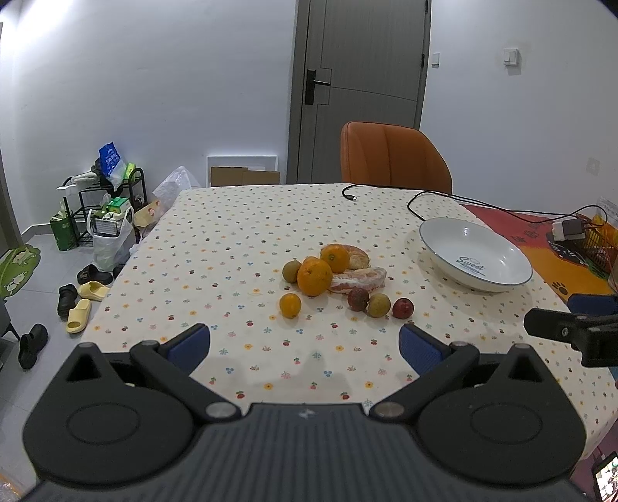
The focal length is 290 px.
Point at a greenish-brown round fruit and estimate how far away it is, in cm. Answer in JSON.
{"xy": [378, 307], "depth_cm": 31.0}
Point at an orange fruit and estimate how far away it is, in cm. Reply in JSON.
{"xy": [335, 255], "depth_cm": 36.7}
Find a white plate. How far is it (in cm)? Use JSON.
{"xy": [468, 251], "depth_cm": 45.5}
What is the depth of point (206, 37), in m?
1.308
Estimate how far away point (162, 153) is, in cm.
166.7
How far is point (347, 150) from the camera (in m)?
0.748
